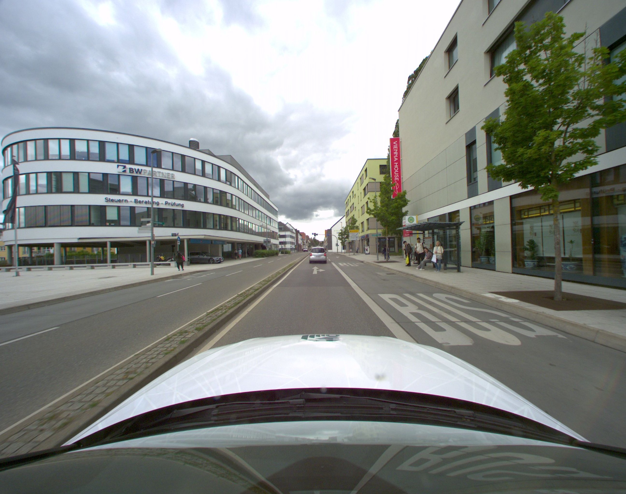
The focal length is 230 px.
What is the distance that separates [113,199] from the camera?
2688 centimetres

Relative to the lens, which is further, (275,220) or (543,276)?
(275,220)

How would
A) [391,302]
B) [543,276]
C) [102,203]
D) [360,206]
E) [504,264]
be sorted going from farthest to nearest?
[360,206] → [102,203] → [504,264] → [543,276] → [391,302]

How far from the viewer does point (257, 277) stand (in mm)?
12525

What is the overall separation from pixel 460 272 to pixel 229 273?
43.9ft

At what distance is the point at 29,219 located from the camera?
1029 inches

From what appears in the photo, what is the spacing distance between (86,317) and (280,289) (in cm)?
517

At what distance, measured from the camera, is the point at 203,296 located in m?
7.78

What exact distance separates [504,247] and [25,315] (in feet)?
56.7

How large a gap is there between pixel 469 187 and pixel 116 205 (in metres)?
34.7

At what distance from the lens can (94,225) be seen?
26483 millimetres

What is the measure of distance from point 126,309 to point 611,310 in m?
11.3

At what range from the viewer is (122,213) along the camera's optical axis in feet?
102

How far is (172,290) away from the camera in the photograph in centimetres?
952

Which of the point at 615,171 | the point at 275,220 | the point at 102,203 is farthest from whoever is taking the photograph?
the point at 275,220

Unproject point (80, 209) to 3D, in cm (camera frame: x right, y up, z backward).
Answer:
(-2643, 398, -2613)

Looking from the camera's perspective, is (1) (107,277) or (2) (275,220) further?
(2) (275,220)

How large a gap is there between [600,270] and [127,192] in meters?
38.0

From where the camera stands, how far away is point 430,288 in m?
8.44

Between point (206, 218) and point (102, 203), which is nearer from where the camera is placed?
point (102, 203)

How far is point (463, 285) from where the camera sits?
7984mm

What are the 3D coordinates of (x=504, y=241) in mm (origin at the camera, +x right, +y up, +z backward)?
(8542, 180, -10713)

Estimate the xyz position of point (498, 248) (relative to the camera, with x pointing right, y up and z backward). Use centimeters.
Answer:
(857, -14, -1107)
